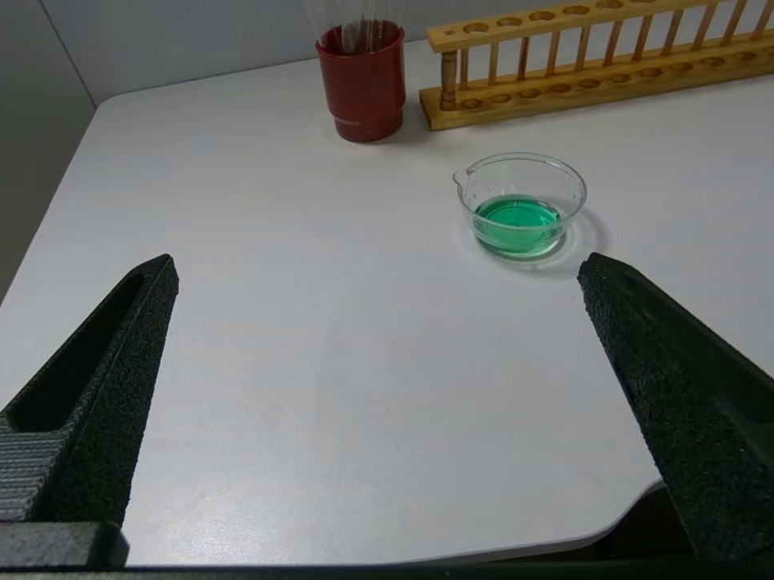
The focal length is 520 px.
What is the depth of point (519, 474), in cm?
27.3
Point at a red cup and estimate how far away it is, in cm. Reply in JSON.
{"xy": [365, 91], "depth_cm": 46.8}
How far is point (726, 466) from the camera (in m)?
0.075
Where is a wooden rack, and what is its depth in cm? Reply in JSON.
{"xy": [730, 57], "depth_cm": 48.7}
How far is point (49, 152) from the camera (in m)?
0.746
